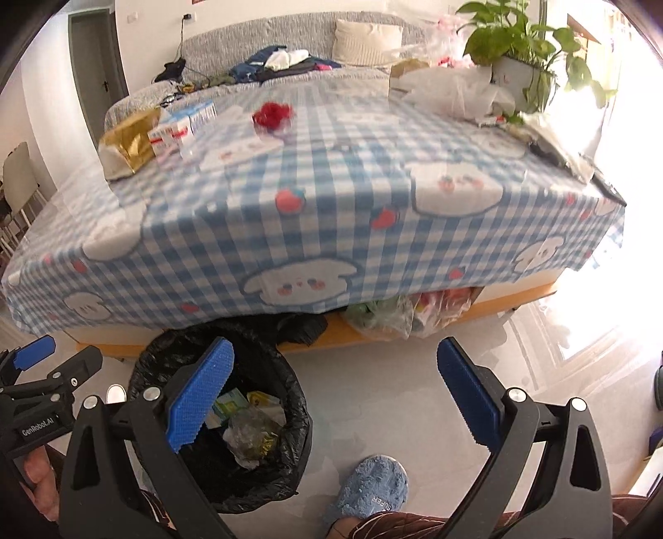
Prompt: Tell me if point (218, 105) is farther away than the blue slipper at (369, 487). True or false?
Response: true

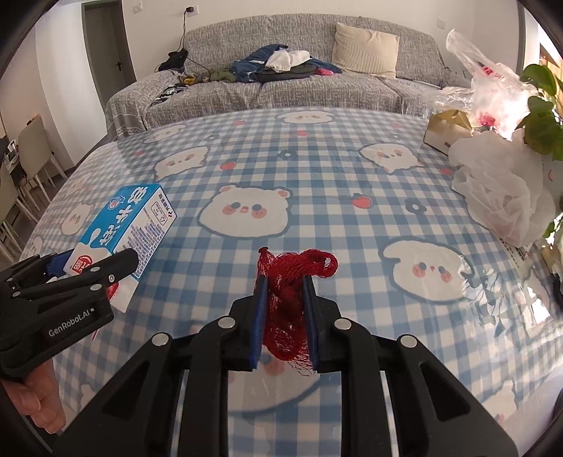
Prompt: Tell me if point (178, 118) is farther away than point (307, 113). True or false?
Response: true

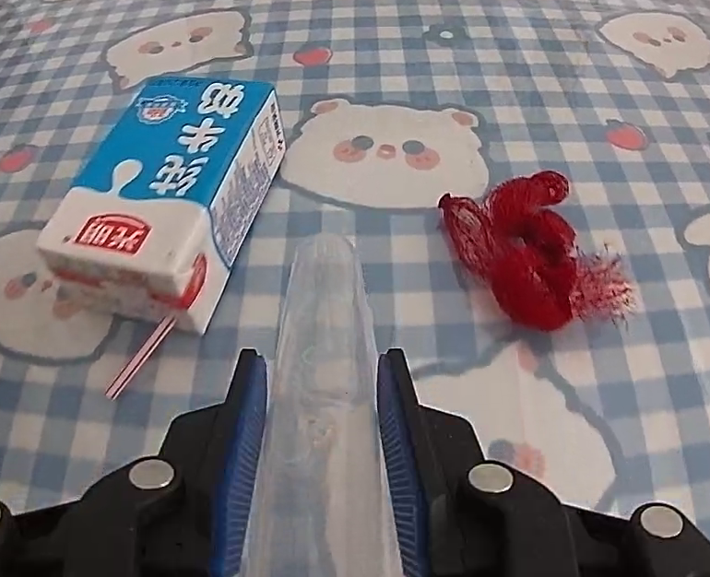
Prompt: Tell me if the pink straw at (143, 358) is farther away than the checked tablecloth at (590, 90). True or false?
Response: false

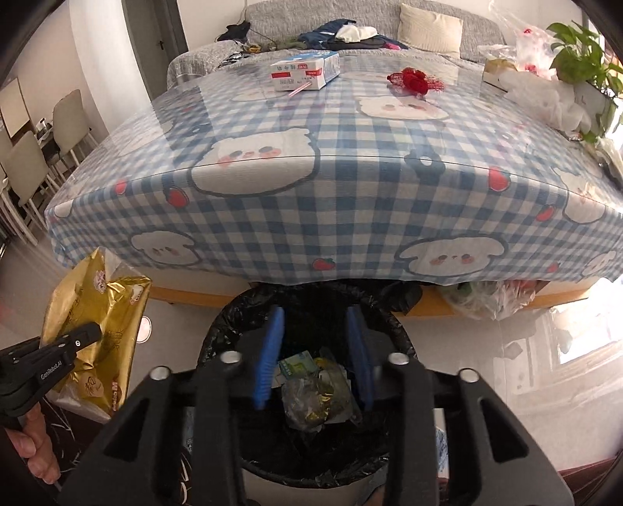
Prompt: Tell me if the table at (311, 218) is farther away than the trash bin at (218, 334). True or false?
Response: false

